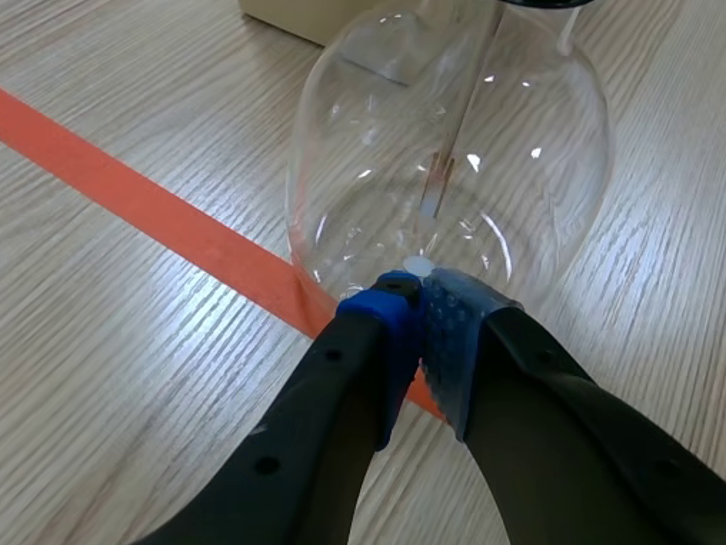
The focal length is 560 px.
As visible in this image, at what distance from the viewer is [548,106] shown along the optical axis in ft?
0.44

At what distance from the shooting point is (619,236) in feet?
0.75

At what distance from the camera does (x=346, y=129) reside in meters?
0.15

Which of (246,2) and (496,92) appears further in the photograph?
(246,2)

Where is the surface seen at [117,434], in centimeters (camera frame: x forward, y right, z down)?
(16.8, -7.3, 4.8)

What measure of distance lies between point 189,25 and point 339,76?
164 millimetres

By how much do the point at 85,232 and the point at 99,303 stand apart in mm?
31

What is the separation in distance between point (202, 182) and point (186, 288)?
49 millimetres

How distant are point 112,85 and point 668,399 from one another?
0.838 ft

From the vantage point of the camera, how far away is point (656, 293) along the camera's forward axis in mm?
214

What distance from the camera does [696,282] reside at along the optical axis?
219 mm

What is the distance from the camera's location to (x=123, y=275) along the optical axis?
197mm

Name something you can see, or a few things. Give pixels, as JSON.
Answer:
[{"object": "flask", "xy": [488, 133]}]

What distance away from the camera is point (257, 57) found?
0.27 meters

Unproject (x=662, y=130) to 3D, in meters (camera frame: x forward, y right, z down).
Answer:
(0.268, 0.146, -0.069)

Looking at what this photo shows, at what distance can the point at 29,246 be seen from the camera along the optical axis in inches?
7.86

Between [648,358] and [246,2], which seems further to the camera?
[246,2]
